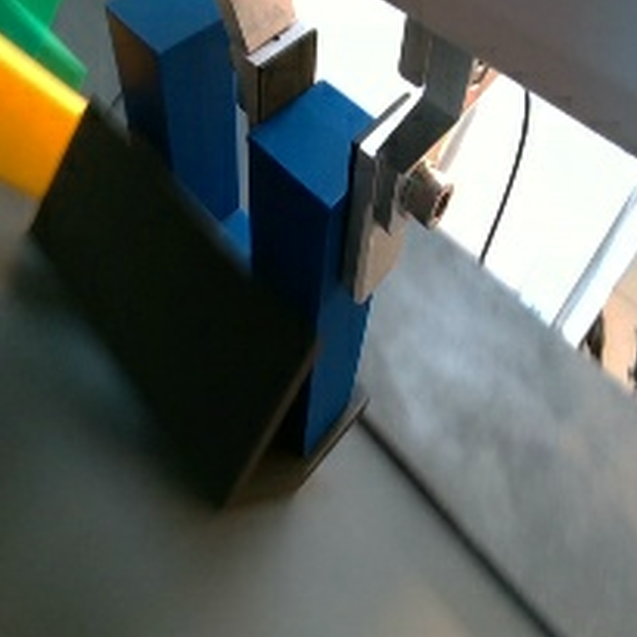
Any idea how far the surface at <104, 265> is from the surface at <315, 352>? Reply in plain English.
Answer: Somewhere around 8.3 cm.
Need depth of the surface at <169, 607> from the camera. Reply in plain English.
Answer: Somewhere near 10.0 cm.
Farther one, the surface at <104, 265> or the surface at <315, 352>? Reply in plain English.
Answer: The surface at <104, 265>, it's more distant.
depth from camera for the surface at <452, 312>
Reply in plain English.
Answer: Close to 43.7 cm.
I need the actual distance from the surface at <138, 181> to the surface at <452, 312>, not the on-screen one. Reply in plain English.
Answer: Just about 32.7 cm.
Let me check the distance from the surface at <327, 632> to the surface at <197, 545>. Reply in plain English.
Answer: Somewhere around 4.3 cm.
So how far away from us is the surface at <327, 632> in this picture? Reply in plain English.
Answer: I'd say 13.7 cm.
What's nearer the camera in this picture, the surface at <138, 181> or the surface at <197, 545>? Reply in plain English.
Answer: The surface at <197, 545> is nearer.
